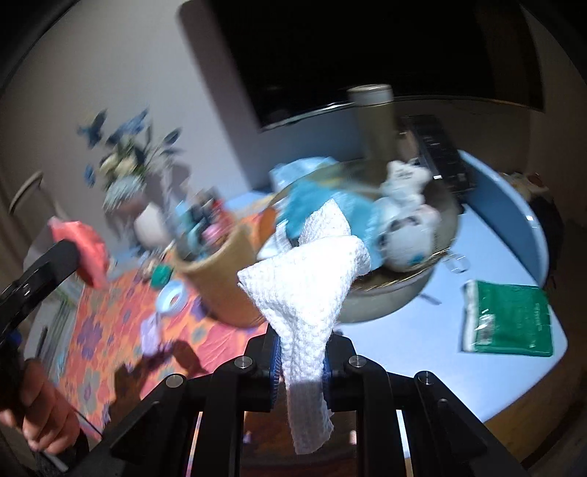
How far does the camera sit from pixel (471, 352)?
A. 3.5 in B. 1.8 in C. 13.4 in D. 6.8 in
D
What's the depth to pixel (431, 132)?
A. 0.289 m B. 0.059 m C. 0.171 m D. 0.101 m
A
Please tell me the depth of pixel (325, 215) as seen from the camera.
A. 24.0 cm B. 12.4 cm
B
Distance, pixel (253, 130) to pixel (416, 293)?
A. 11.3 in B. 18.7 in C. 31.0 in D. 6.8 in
B
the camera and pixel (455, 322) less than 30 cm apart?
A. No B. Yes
B
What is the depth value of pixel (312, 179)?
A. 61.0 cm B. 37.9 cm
B
